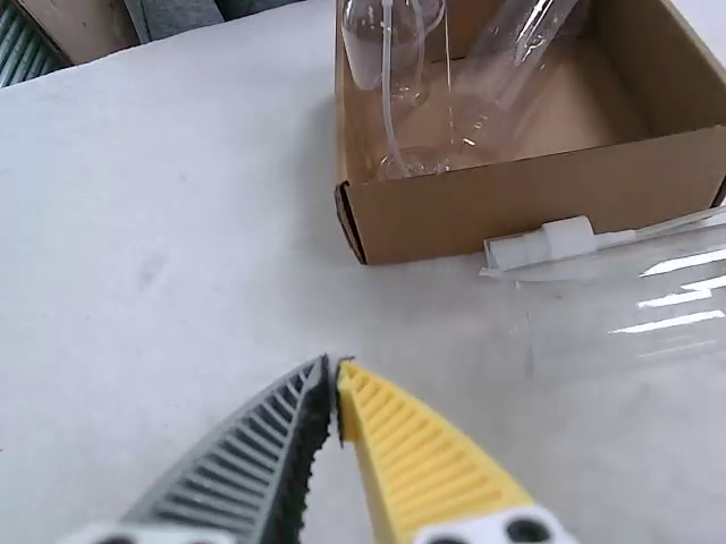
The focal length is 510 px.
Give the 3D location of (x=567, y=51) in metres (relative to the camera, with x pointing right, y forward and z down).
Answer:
(0.145, 0.367, -0.159)

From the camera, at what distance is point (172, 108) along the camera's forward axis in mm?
410

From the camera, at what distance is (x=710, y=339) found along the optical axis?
22.2 centimetres

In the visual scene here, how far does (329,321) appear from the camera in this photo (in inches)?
10.41

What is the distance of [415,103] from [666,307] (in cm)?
21.7

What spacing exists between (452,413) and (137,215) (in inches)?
9.66

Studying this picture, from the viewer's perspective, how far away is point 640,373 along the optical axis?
219mm

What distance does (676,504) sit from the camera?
0.19 m

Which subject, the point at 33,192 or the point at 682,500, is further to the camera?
the point at 33,192

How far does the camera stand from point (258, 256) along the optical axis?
300 millimetres

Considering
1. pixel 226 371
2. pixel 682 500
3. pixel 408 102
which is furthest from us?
pixel 408 102

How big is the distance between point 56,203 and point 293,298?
220 millimetres

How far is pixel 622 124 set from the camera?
324mm

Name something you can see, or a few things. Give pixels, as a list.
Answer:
- clear bottle (652,306)

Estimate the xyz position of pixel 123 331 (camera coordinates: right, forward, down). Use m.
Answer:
(-0.137, 0.290, 0.033)

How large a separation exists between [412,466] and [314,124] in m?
0.30

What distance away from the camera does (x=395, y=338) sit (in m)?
0.25
